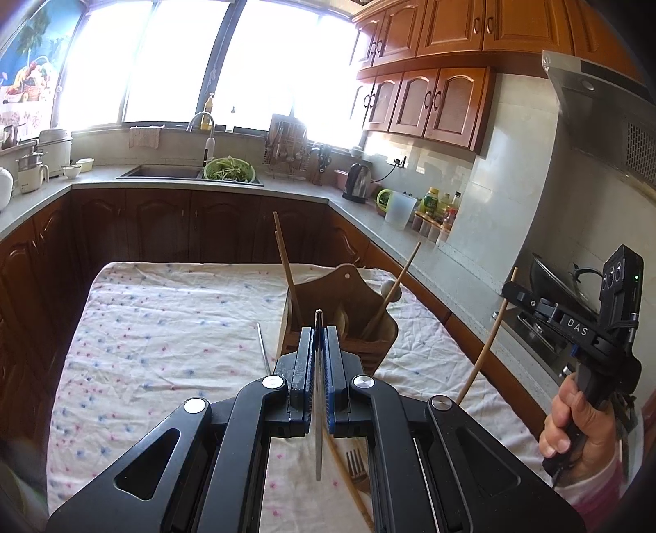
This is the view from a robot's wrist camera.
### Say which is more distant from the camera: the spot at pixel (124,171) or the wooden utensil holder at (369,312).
Probably the spot at pixel (124,171).

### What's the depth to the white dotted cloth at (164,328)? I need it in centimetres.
Roughly 37.4 cm.

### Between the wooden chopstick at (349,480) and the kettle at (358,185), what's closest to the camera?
It looks like the wooden chopstick is nearer.

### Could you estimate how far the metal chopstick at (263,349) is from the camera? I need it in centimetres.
Close to 40.2 cm.

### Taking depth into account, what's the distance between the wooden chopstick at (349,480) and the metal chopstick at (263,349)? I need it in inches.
Straight line: 9.8 in.

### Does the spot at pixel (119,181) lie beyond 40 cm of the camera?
Yes.

